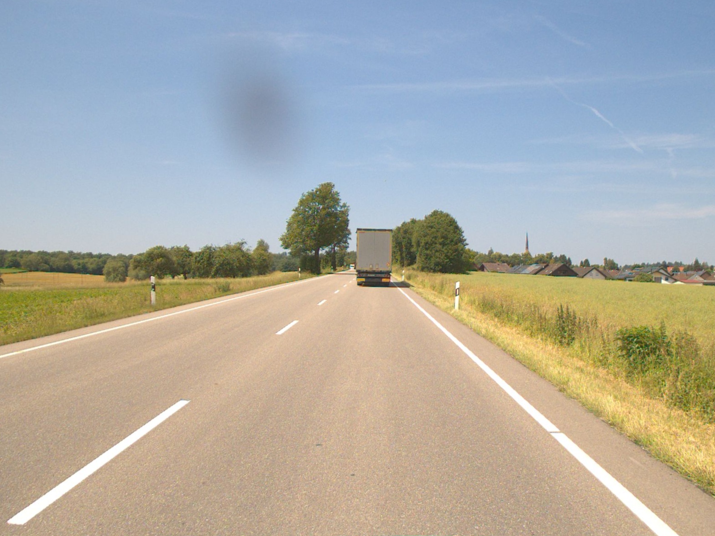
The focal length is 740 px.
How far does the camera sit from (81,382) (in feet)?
31.6

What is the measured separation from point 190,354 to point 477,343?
556 cm

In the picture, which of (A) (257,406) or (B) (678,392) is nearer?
(A) (257,406)

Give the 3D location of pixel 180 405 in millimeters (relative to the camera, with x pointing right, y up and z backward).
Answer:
(-1923, -1426, -8138)

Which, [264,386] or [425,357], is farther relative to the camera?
[425,357]

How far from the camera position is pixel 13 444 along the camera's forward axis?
6433 millimetres

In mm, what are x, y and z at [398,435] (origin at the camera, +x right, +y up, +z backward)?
(374, -1460, -6732)

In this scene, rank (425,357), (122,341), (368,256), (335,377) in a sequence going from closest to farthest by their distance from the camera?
1. (335,377)
2. (425,357)
3. (122,341)
4. (368,256)

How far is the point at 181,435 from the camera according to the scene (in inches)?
264

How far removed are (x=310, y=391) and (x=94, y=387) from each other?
2.67m

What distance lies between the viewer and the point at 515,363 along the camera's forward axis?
38.4 ft

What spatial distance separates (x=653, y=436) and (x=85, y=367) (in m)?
8.07

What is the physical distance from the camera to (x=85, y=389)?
9192 mm

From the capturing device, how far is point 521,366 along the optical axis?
11400 mm

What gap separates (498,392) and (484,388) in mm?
256

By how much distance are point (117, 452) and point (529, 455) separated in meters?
3.37

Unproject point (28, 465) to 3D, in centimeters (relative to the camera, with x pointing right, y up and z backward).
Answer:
(-246, -141, -566)

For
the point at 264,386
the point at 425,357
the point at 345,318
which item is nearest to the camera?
the point at 264,386

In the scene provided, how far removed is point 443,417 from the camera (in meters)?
7.54

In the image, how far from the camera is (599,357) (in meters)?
13.8

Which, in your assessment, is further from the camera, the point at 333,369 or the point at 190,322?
the point at 190,322

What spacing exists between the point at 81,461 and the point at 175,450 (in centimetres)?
71

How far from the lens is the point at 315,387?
30.8 ft
